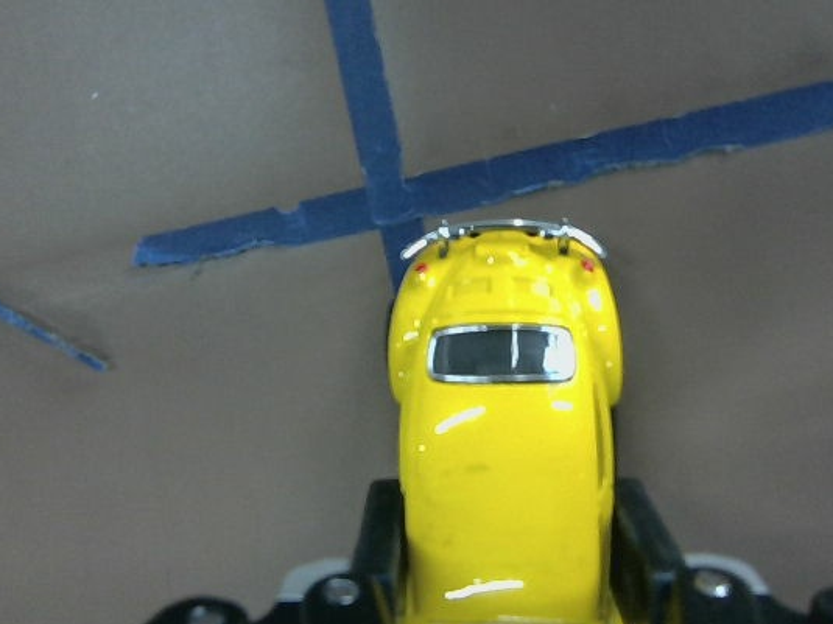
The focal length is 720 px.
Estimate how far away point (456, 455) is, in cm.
12.9
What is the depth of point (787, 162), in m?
0.15
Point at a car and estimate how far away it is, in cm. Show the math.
Location: (505, 332)
Edges: (401, 426), (611, 425)
Size in the image = sqrt((611 - 401)**2 + (426 - 425)**2) = 210 px
Actual size ~ 3.9 cm
Distance = focal length * actual size / size in the image = 720 * 3.9 / 210 = 13.4 cm
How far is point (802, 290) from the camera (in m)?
0.15
